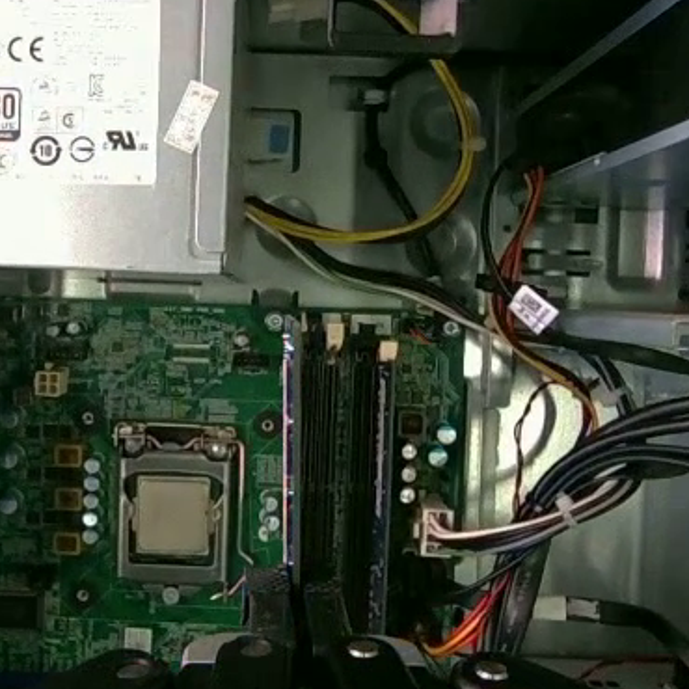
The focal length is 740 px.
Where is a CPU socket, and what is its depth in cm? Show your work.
Pixel: (175, 466)
Edges: (173, 583), (179, 425)
Size in the image = √((179 − 173)² + (583 − 425)²) = 158 px
Actual size ≈ 6.5 cm
Distance = focal length × actual size ÷ size in the image = 740 × 6.5 ÷ 158 = 30.4 cm
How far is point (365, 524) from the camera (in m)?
0.298
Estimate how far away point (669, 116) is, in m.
0.185
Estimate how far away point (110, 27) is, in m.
0.164
